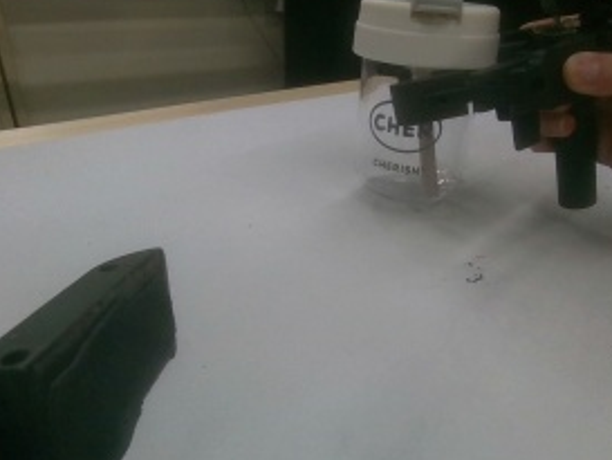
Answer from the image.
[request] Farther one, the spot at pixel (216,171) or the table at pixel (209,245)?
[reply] I think the spot at pixel (216,171).
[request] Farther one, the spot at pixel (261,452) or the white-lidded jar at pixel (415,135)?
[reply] I think the white-lidded jar at pixel (415,135).
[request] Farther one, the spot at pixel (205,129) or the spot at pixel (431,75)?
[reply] I think the spot at pixel (205,129).
